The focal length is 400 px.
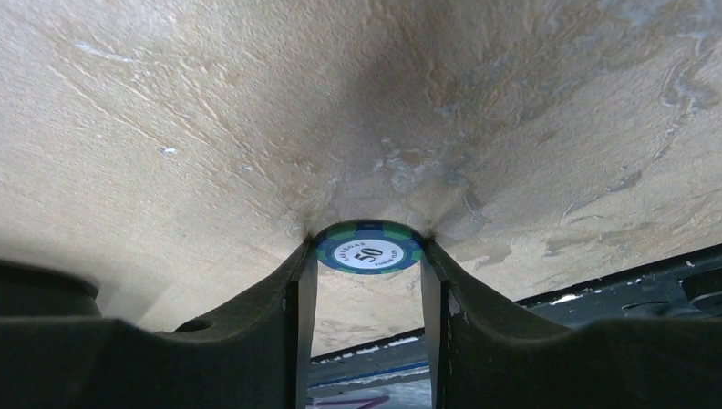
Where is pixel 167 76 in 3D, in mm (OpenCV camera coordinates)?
(-40, -26, 83)

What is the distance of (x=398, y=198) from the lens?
121mm

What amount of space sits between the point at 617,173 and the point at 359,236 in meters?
0.079

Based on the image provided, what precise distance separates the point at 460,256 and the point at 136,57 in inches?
4.93

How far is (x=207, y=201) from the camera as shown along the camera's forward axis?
0.406 ft

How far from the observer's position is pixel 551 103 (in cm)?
8.6

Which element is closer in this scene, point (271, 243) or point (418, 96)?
point (418, 96)

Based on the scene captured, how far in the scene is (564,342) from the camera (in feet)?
0.128

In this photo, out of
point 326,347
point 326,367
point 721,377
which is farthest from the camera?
point 326,367

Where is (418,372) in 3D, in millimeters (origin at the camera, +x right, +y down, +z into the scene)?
(50, 145, 339)

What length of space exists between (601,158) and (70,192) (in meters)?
0.152

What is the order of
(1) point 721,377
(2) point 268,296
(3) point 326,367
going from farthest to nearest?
1. (3) point 326,367
2. (2) point 268,296
3. (1) point 721,377

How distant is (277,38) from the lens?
7.4 cm

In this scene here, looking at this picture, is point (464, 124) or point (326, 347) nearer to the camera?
point (464, 124)

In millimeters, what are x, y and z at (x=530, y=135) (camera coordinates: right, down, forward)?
(41, -17, 95)

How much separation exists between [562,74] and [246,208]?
0.312 ft

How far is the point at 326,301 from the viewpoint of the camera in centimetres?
20.6

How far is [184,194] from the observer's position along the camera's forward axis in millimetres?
120

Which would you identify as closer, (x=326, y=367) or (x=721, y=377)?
(x=721, y=377)

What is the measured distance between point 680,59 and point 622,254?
10.1 cm

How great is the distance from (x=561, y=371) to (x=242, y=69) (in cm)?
7.5

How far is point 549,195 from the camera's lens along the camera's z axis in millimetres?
118

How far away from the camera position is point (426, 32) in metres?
0.072
